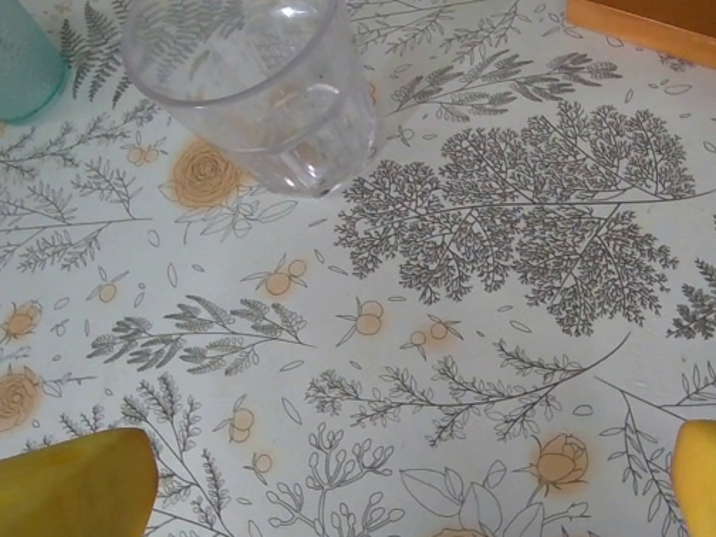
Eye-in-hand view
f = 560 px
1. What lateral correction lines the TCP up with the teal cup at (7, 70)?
21 cm to the left, more or less.
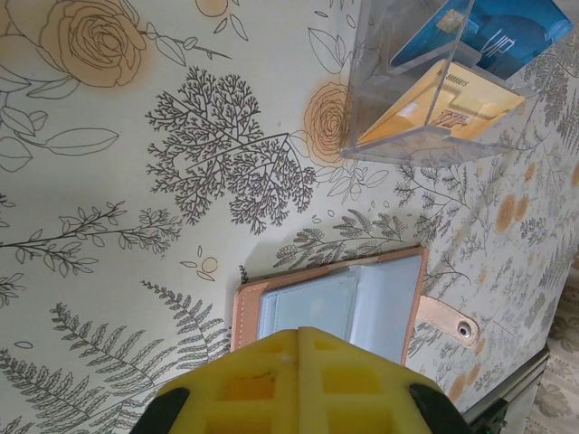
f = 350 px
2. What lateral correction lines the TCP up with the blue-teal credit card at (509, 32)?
10 cm to the right, more or less.
